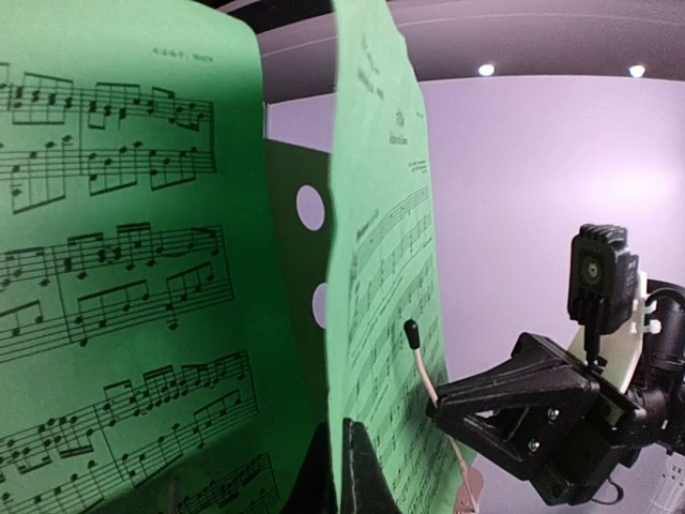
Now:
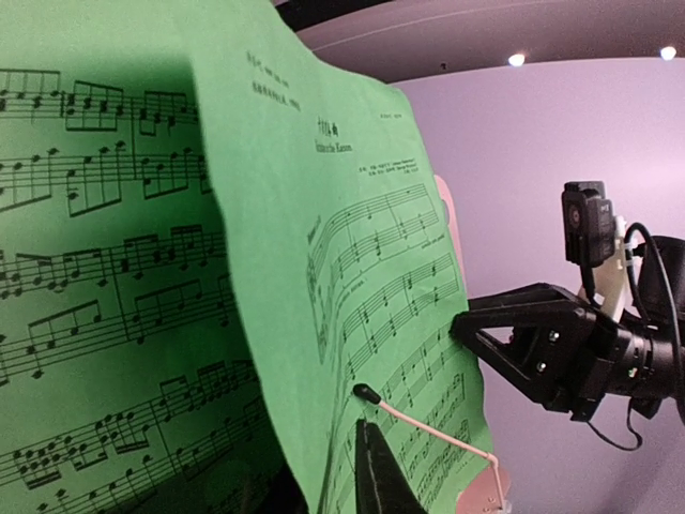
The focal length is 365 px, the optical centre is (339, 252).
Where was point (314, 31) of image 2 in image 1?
[286, 32]
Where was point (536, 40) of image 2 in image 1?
[507, 52]
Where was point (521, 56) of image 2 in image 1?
[491, 68]
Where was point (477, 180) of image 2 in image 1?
[444, 188]
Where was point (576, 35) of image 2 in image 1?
[546, 50]
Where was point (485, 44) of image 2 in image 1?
[455, 54]
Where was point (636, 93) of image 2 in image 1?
[604, 110]
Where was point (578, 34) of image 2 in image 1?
[548, 50]
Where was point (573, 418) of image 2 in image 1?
moved
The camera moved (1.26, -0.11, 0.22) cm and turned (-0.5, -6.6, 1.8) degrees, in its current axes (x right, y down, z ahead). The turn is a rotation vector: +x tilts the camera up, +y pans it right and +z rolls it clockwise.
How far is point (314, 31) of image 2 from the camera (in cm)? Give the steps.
Match in image 1: (286, 32)
Lens distortion: too large to triangulate
Estimated depth ≈ 228.1 cm
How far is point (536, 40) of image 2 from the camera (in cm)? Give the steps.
Match in image 1: (507, 52)
Lens distortion: too large to triangulate
Estimated depth ≈ 209.3 cm
